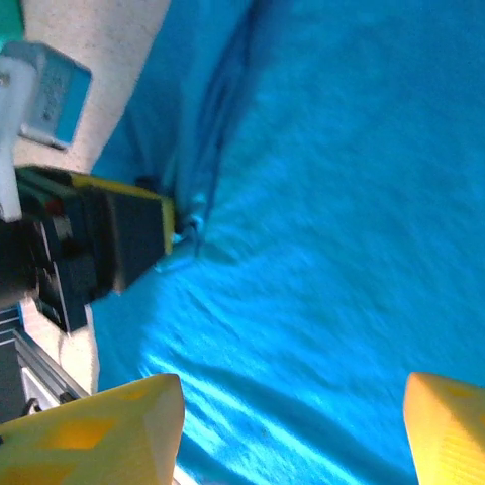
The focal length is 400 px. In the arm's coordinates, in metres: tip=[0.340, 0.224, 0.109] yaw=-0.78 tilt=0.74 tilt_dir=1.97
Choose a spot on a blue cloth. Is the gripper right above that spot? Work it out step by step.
Blue cloth: pixel (408, 219)
Spot straight below the gripper: (440, 294)
Error right in the image ≈ -0.015 m
Error up in the image ≈ 0.029 m
Image right, in the arm's axes = (cos(yaw), sin(yaw)) = (cos(-0.78), sin(-0.78)) = (0.711, -0.703)
Image up, in the arm's axes = (-sin(yaw), cos(yaw)) = (0.703, 0.711)
Move = error right × image right + error up × image up = -0.015 × (0.711, -0.703) + 0.029 × (0.703, 0.711) = (0.010, 0.031) m
Target = tip + move = (0.340, 0.224) + (0.010, 0.031) = (0.350, 0.255) m
Length of the move = √(0.010² + 0.031²) = 0.033 m
Lined up (within 0.02 m)? 0.033 ≥ 0.02, so no
